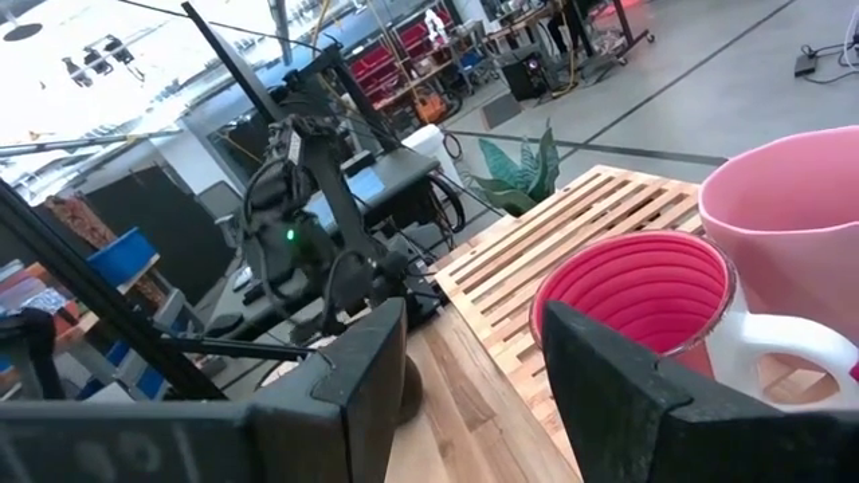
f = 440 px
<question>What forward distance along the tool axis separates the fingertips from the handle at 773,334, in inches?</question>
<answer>1.3 in from the fingertips.</answer>
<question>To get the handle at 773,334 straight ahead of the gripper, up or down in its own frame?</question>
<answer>You'd move down.</answer>
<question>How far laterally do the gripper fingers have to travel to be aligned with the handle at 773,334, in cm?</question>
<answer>10.7 cm right or so.</answer>
